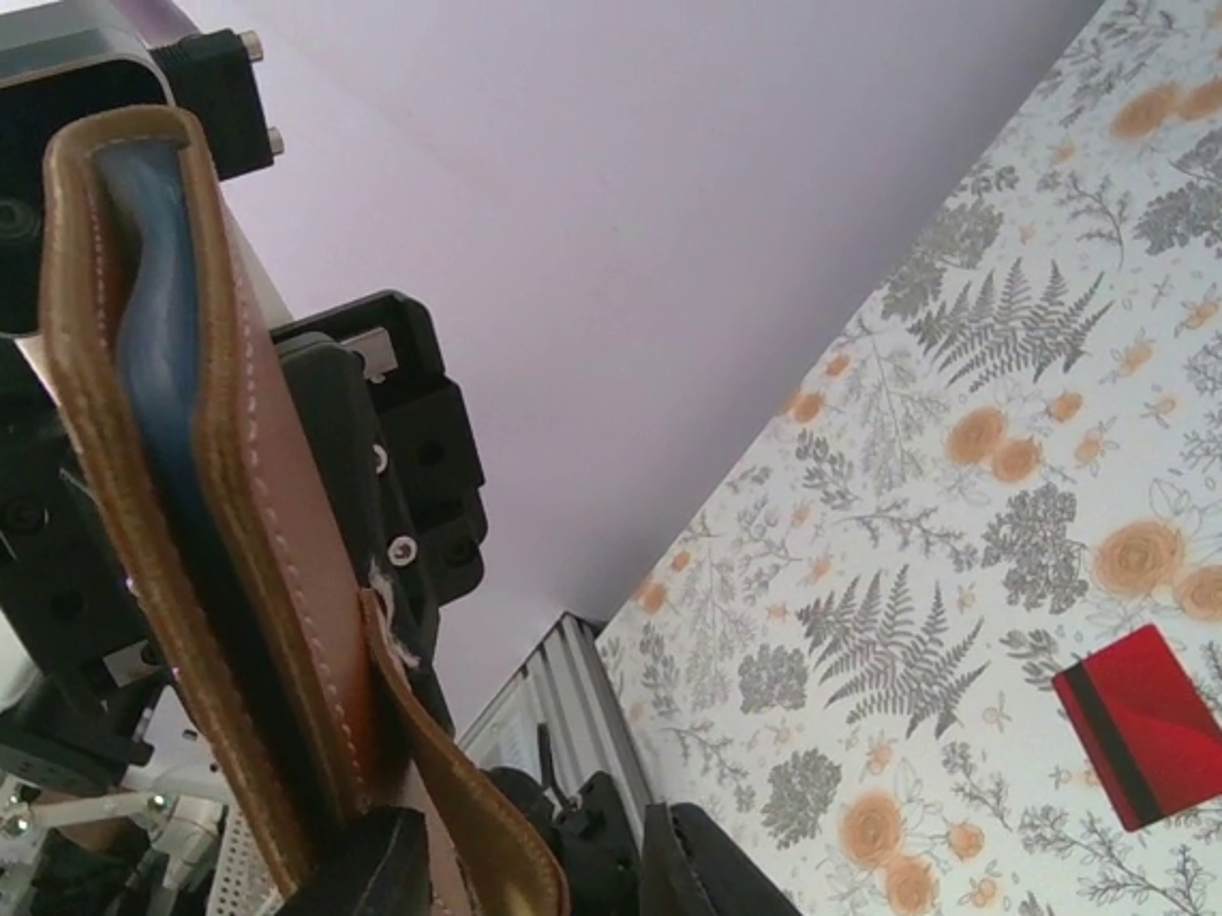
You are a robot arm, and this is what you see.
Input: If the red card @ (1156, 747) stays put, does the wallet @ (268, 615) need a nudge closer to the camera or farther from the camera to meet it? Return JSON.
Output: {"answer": "farther"}
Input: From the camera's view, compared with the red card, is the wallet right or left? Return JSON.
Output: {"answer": "left"}
